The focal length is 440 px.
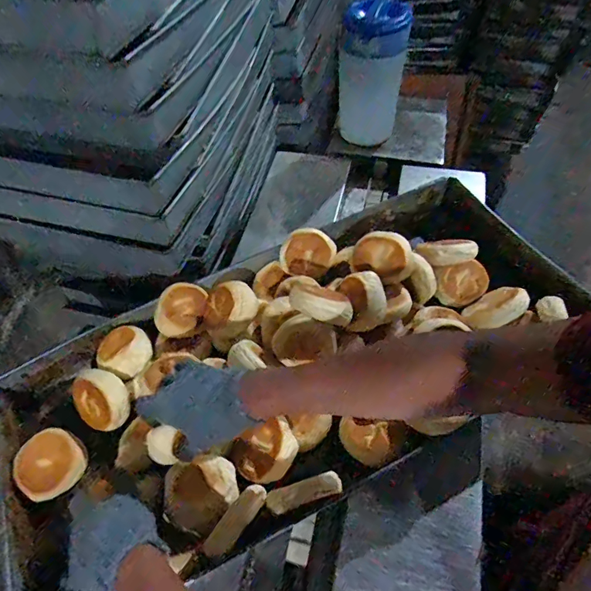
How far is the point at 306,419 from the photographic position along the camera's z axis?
0.585 m

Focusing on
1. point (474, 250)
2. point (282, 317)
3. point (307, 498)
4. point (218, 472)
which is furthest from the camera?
point (474, 250)

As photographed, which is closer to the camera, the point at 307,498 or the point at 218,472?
the point at 307,498

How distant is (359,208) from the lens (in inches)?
36.96

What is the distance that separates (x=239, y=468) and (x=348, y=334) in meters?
0.226

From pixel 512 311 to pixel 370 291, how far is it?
8.35 inches

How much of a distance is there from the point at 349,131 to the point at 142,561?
0.953 meters

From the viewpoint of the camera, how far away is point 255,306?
0.648 meters

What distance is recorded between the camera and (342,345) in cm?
59.1

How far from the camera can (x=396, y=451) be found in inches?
22.14

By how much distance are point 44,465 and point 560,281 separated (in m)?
0.806

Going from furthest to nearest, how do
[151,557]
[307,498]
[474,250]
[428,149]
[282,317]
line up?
[428,149] → [474,250] → [282,317] → [307,498] → [151,557]

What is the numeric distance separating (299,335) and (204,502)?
0.760ft

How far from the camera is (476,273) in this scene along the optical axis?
2.291 feet

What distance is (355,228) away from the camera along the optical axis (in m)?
0.853

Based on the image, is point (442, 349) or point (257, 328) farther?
point (257, 328)

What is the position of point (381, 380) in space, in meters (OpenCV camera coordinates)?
(0.115, 0.114, 0.588)

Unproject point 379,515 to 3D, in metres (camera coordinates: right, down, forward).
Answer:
(0.106, 0.276, 0.552)

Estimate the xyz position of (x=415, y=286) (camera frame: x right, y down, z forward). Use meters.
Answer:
(0.186, -0.013, 0.675)

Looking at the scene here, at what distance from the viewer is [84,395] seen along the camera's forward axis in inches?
24.90

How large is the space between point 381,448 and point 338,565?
0.145 meters

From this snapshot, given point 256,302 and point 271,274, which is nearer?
point 256,302

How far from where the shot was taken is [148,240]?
74.1 centimetres
